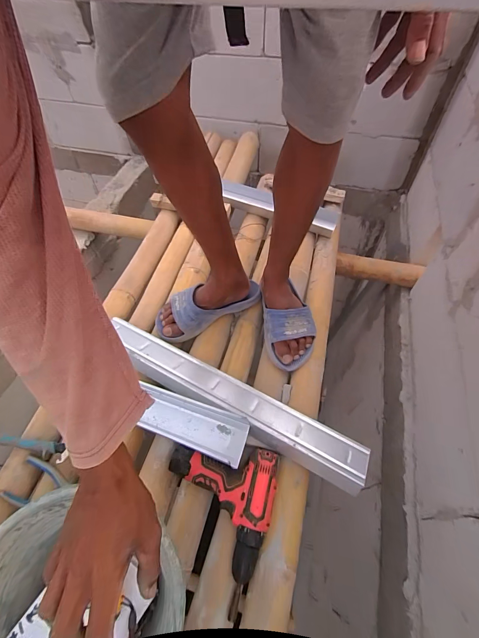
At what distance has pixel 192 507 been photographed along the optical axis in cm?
53.6

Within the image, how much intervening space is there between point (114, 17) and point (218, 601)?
77.0 cm

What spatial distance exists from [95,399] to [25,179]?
18.0cm

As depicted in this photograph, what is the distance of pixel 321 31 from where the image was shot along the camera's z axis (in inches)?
12.39

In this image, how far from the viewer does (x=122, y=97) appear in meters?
0.358

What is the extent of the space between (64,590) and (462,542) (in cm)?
53.8

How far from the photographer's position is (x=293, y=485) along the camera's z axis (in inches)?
21.04

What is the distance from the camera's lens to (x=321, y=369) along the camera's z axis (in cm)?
66.8

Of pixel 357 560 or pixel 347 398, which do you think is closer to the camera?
pixel 357 560

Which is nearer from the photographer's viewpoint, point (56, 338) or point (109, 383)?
point (56, 338)

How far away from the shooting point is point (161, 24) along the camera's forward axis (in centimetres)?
32.8

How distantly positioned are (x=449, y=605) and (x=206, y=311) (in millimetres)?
638

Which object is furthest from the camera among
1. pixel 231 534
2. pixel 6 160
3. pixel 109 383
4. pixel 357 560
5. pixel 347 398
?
pixel 347 398

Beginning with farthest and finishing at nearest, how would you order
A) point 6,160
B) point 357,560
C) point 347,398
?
1. point 347,398
2. point 357,560
3. point 6,160

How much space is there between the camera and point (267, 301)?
0.700 metres

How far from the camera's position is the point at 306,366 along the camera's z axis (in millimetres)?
656

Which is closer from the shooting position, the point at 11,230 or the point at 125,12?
the point at 11,230

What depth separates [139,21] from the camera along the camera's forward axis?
0.322 m

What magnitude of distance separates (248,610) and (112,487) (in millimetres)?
342

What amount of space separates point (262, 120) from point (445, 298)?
944mm

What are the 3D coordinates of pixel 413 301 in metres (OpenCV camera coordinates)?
(0.488, -0.050, 0.846)

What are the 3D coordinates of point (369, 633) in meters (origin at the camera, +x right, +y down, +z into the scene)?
(0.273, 0.661, 0.634)

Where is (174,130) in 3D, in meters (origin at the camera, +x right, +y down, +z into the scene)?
(-0.090, -0.261, 0.417)
